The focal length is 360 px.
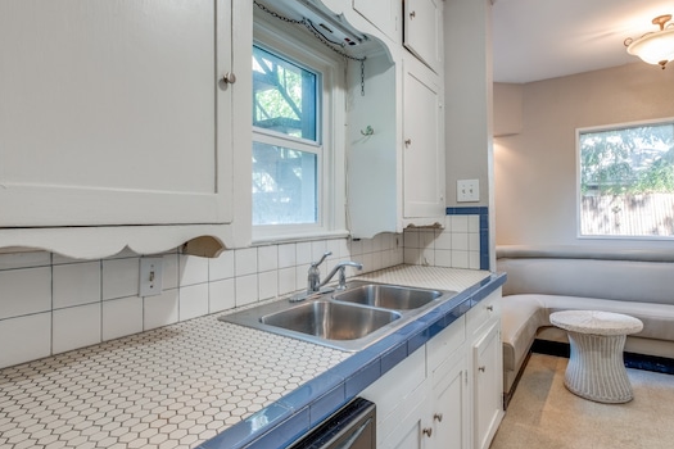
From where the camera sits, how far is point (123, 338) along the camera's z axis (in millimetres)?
1012

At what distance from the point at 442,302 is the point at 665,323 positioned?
7.98ft

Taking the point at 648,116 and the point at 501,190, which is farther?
the point at 501,190

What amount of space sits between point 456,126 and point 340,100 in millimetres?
784

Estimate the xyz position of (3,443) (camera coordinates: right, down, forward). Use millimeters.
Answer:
(-496, 325, 572)

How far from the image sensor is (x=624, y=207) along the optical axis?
131 inches

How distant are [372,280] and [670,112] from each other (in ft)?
10.9

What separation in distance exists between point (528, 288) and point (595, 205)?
1.08 metres

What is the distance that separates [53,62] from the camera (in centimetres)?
60

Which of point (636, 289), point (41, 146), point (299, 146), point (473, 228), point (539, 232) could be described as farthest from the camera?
point (539, 232)

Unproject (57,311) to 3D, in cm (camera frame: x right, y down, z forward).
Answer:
(-66, 20, 89)

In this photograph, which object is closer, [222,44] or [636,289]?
[222,44]

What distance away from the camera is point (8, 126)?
56 centimetres

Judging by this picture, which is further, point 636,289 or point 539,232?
point 539,232

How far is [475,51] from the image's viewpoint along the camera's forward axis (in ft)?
6.77

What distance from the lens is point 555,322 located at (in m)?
2.44

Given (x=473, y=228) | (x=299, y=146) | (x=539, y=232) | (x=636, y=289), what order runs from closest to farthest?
(x=299, y=146) → (x=473, y=228) → (x=636, y=289) → (x=539, y=232)

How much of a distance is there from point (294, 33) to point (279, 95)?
10.7 inches

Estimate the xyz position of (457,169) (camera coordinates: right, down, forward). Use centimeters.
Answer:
(74, -33, 213)

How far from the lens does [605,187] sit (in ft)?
11.2

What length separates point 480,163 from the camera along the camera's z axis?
80.6 inches

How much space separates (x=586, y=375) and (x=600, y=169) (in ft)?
6.95

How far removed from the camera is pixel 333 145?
179cm
